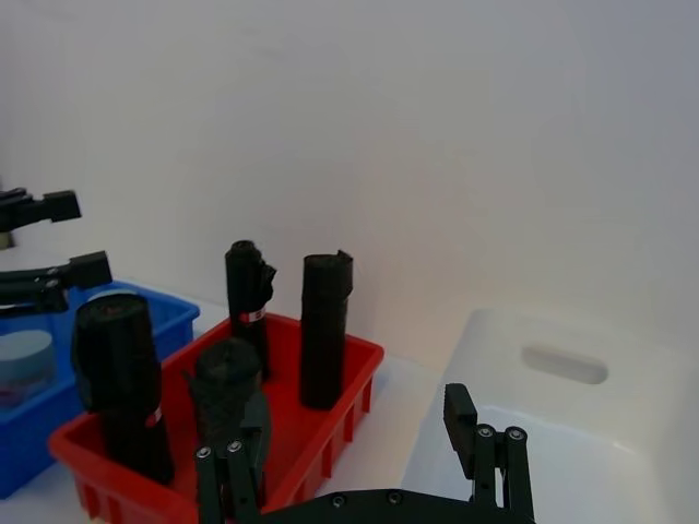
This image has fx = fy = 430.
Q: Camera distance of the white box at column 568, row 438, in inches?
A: 16.5
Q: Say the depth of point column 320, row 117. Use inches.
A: 18.9
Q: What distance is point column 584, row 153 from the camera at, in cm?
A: 38.3
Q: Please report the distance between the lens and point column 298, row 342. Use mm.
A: 470
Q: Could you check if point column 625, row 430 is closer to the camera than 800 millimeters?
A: Yes.
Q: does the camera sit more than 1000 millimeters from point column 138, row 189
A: No.
